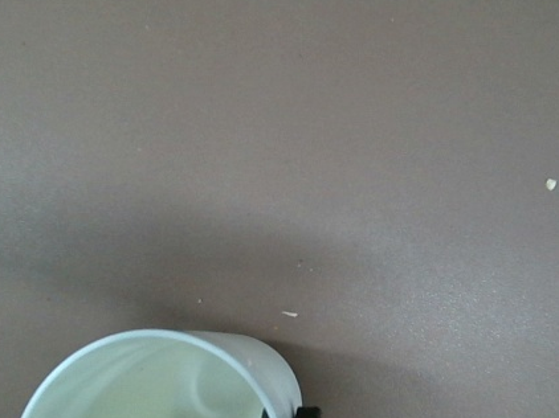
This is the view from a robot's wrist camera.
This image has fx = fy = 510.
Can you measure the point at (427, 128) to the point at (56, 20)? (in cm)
Best guess: 17.3 cm.
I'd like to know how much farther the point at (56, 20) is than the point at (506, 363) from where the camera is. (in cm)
Close to 3.9 cm.
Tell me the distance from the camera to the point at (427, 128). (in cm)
22.4 cm or so.
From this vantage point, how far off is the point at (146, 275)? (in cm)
Looks like 22.4 cm.
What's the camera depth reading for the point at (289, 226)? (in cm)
22.2 cm, roughly.
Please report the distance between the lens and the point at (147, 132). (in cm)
I'd estimate 23.4 cm.
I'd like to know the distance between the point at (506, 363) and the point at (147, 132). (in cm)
Straight line: 18.5 cm.
